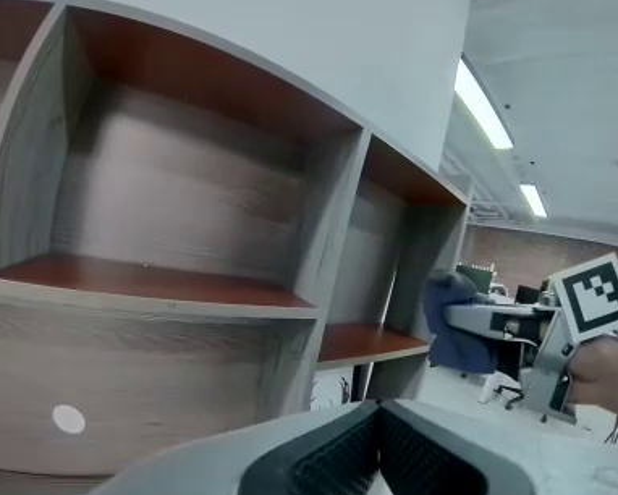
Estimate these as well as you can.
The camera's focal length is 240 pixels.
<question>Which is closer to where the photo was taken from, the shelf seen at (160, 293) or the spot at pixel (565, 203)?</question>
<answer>That's the shelf seen at (160, 293).</answer>
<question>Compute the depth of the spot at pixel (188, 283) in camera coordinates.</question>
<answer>Estimated at 10.1 in.</answer>
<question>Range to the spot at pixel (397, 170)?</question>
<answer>Somewhere near 13.5 in.</answer>
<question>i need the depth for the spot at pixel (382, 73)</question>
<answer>I'd estimate 16.7 in.</answer>
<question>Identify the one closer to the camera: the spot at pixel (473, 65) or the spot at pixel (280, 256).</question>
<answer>Should be the spot at pixel (280, 256).</answer>
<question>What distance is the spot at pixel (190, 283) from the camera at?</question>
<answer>Close to 10.1 in.</answer>
